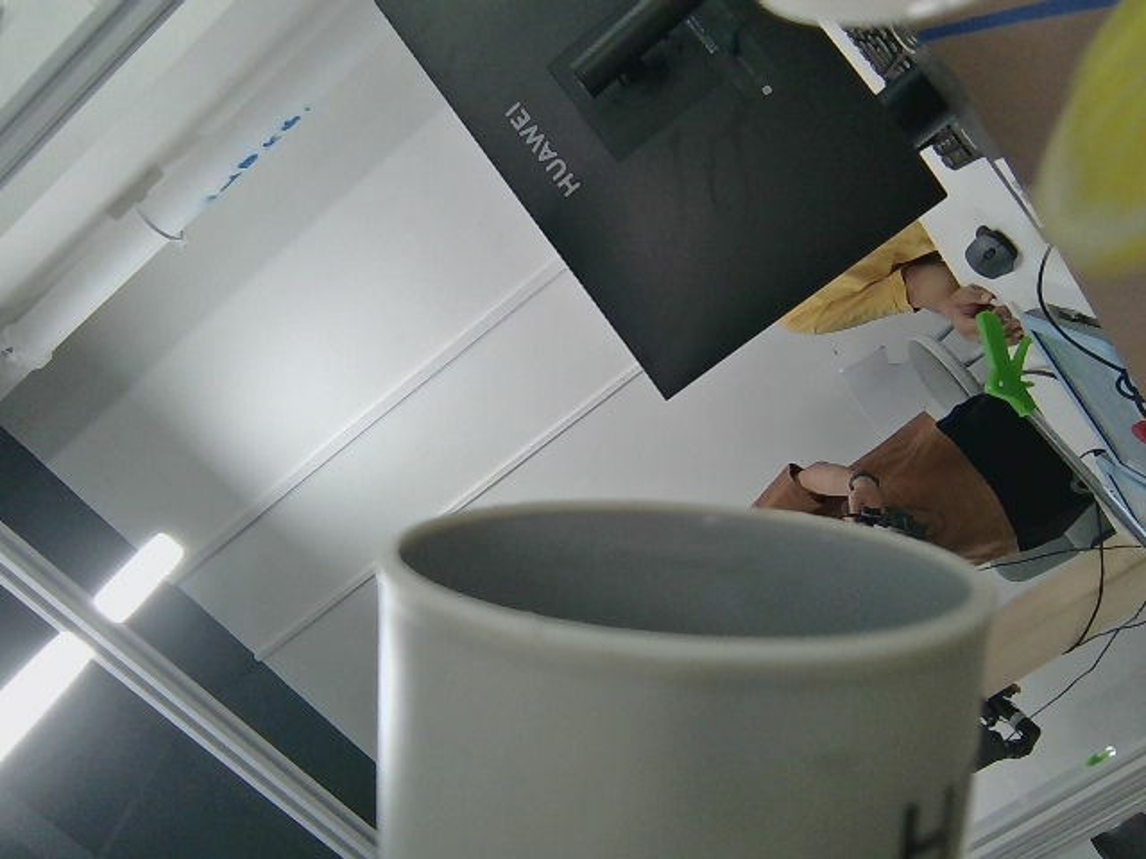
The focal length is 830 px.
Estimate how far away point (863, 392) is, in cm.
251.4
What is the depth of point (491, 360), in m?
2.733
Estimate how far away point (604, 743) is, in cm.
8.9
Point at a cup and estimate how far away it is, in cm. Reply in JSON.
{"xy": [690, 698], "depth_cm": 8.7}
